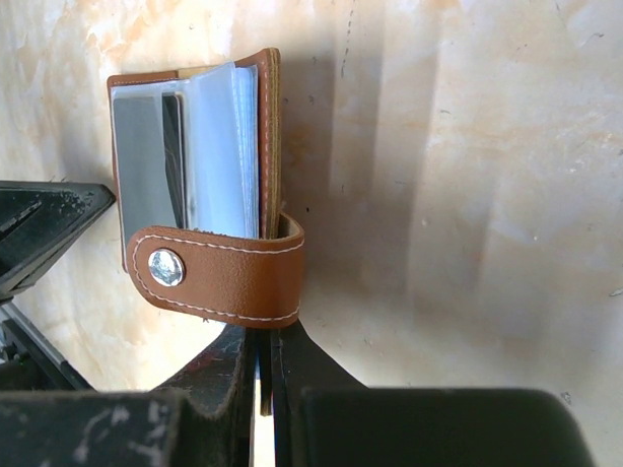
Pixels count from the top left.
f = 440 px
the card holder at 216,276 left-right relation to gripper: left
the card holder at 216,276 depth from viewpoint: 100 mm
